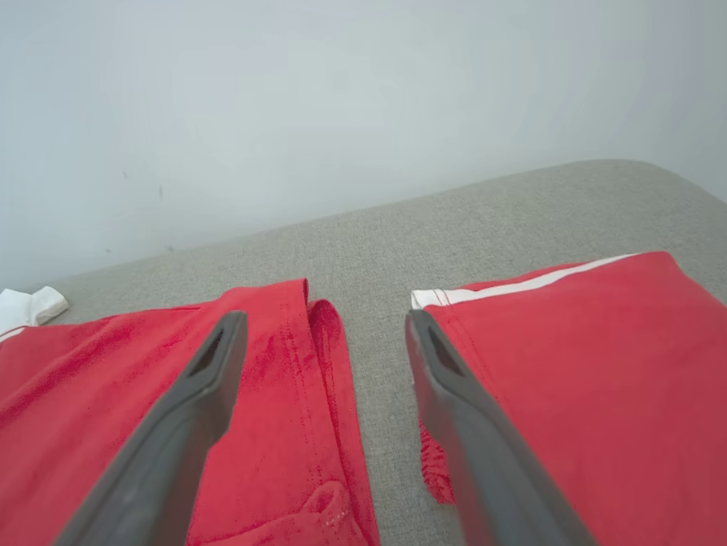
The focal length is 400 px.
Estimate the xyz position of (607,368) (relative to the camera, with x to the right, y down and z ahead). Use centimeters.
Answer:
(11.1, 4.4, 18.7)

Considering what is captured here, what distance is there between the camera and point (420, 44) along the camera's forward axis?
0.45 metres

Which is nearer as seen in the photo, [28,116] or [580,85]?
[28,116]

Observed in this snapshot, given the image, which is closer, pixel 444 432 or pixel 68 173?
pixel 444 432

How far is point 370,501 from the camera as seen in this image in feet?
0.62

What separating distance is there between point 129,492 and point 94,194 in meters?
0.57

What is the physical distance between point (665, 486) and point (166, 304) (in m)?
0.33

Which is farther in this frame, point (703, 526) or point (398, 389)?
point (398, 389)

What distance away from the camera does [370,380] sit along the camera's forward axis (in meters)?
0.24

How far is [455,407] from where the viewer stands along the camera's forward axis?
0.08 meters

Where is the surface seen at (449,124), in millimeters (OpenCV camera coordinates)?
(108, -188, 516)

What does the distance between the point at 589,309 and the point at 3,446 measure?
0.35 m

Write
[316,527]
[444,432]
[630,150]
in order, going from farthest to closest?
[630,150] → [316,527] → [444,432]

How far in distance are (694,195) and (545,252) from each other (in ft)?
0.58

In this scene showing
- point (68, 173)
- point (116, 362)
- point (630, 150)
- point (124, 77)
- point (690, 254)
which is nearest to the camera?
point (116, 362)

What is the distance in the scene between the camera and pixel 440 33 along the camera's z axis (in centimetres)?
45.0

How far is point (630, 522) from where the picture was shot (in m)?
0.15

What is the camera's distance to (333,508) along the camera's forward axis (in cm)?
18.1

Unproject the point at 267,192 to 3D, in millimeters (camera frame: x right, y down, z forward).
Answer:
(-131, -109, 539)

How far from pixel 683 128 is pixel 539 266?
0.45 m

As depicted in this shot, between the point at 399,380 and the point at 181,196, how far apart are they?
428mm

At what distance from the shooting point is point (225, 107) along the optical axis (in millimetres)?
466

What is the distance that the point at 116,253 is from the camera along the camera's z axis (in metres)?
0.57
